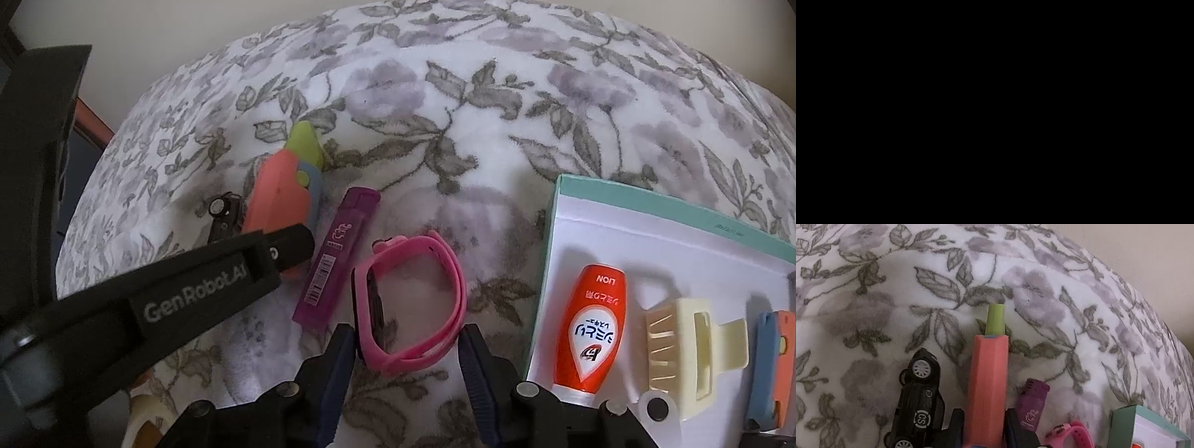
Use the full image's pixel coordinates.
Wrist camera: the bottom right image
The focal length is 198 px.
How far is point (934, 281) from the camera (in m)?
0.163
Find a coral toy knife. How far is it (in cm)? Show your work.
Position in the image: (988, 387)
Endpoints: (968, 375), (1007, 379)
Span in pixels = √((1007 - 968)² + (379 - 375)²) = 39 px
Physical span ≈ 2.1 cm
Depth = focal length × physical span / span in pixels = 198 × 2.1 / 39 = 10.7 cm
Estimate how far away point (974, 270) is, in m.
0.177
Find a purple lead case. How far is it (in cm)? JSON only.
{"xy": [1032, 404], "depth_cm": 13.9}
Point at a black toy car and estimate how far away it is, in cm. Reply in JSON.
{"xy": [917, 404], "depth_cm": 10.0}
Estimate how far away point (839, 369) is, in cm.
11.8
